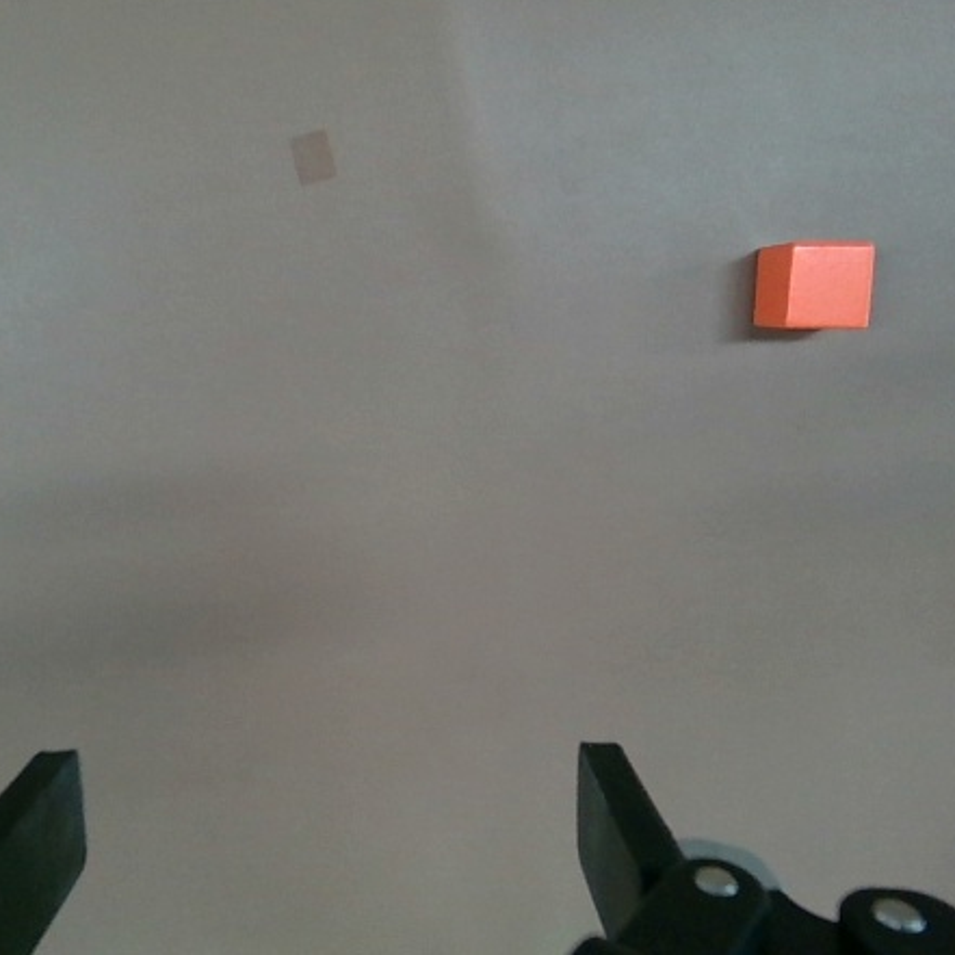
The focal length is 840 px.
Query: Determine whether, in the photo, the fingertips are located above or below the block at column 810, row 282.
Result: below
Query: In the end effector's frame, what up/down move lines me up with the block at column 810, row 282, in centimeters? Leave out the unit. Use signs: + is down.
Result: -12.8
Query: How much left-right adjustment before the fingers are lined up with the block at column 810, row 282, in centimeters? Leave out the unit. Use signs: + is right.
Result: +25.6
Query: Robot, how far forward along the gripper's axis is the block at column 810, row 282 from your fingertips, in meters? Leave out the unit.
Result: 0.334
